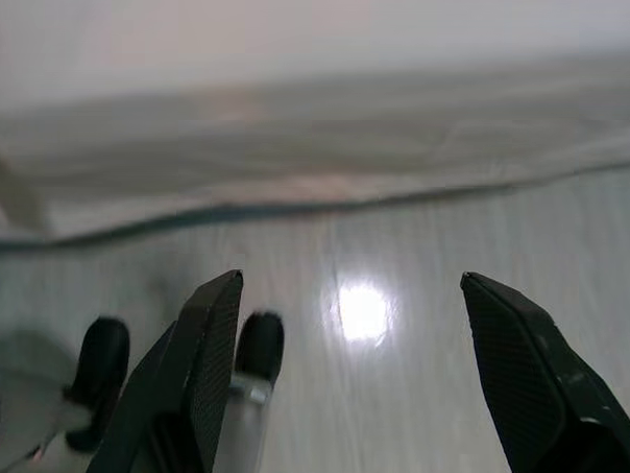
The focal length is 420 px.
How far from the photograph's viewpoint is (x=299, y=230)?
668 millimetres

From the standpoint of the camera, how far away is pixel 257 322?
1.942 ft

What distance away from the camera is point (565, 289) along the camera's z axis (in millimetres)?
703

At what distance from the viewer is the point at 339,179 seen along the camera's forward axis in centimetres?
43.1

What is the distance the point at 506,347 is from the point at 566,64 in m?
0.29

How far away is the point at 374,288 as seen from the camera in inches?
26.34

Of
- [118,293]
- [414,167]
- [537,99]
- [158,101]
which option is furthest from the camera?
[118,293]

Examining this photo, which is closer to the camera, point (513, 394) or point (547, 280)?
point (513, 394)

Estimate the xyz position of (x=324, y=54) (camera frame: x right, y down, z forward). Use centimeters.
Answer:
(0.6, -11.2, 25.9)

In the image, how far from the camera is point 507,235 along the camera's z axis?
2.316 feet

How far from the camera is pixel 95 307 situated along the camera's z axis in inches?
24.88

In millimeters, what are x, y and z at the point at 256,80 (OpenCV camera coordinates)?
(-37, -98, 263)

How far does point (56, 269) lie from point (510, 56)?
0.66 m

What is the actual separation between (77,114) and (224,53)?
9.9 centimetres

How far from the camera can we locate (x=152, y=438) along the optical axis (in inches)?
2.51

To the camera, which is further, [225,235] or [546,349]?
[225,235]

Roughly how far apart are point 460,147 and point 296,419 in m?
0.46
